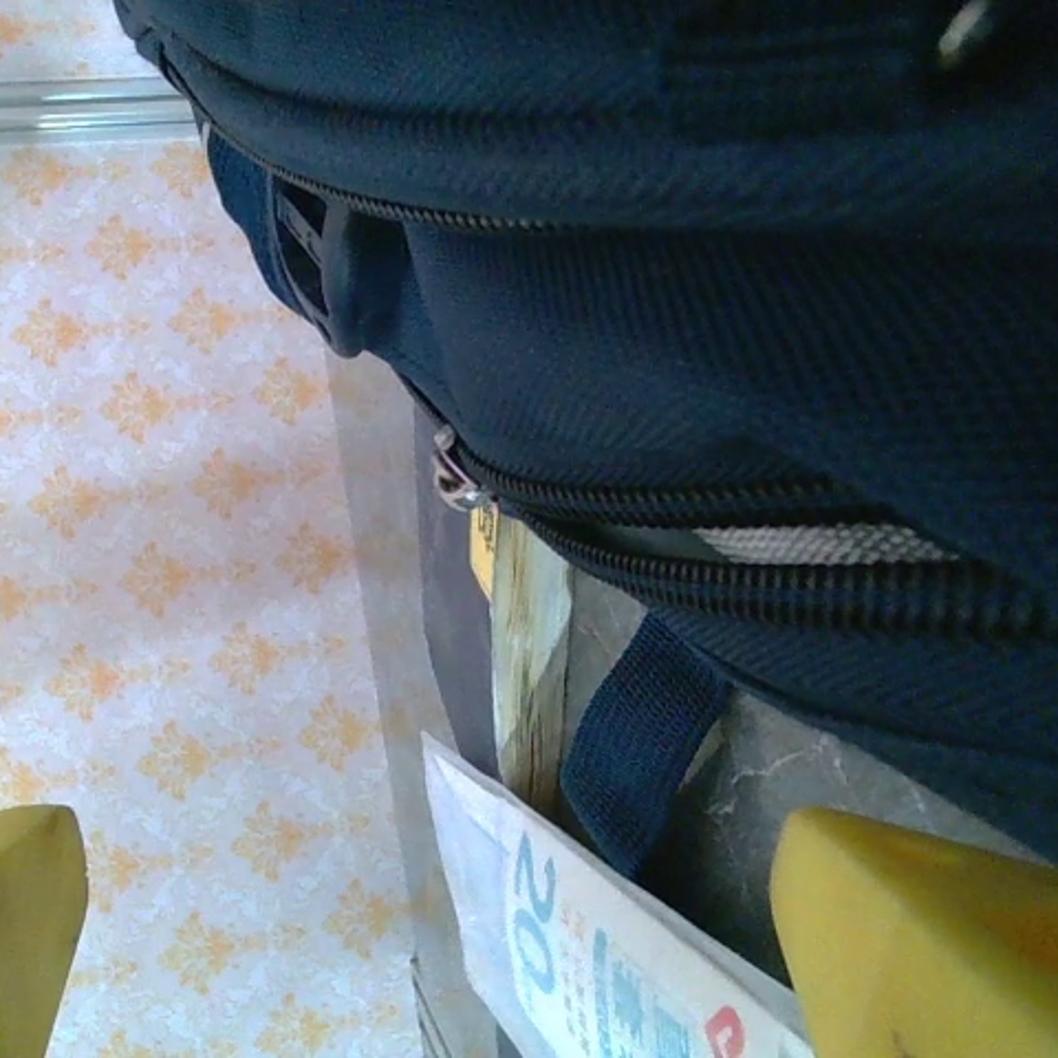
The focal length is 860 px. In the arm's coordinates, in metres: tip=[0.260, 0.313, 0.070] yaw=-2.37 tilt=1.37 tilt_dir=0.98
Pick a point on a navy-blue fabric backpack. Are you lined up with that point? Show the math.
Navy-blue fabric backpack: at (743, 285)
Going straight down, the gripper lands at: (896, 757)
Offset right in the picture ≈ -0.003 m
Offset up in the picture ≈ 0.060 m
Picture right, in the arm's axes = (cos(yaw), sin(yaw)) = (cos(-2.37), sin(-2.37)) = (-0.717, -0.697)
Picture up, in the arm's axes = (-sin(yaw), cos(yaw)) = (0.697, -0.717)
Move = offset right × picture right + offset up × picture up = -0.003 × (-0.717, -0.697) + 0.060 × (0.697, -0.717) = (0.044, -0.041) m
Target = tip + move = (0.260, 0.313) + (0.044, -0.041) = (0.304, 0.272) m
Length of the move = √(0.044² + (-0.041)²) = 0.060 m
Lined up (within 0.02 m)? 0.060 ≥ 0.02, so no
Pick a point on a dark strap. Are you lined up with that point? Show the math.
Dark strap: at (646, 721)
Going straight down, the gripper lands at: (896, 757)
Offset right in the picture ≈ -0.037 m
Offset up in the picture ≈ -0.035 m (measured parallel to the ground, though from here the point appears above the landing spot)
Picture right, in the arm's axes = (cos(yaw), sin(yaw)) = (cos(-2.37), sin(-2.37)) = (-0.717, -0.697)
Picture up, in the arm's axes = (-sin(yaw), cos(yaw)) = (0.697, -0.717)
Move = offset right × picture right + offset up × picture up = -0.037 × (-0.717, -0.697) + (-0.035) × (0.697, -0.717) = (0.002, 0.051) m
Target = tip + move = (0.260, 0.313) + (0.002, 0.051) = (0.262, 0.364) m
Length of the move = √(0.002² + 0.051²) = 0.051 m
Lined up (within 0.02 m)? 0.051 ≥ 0.02, so no
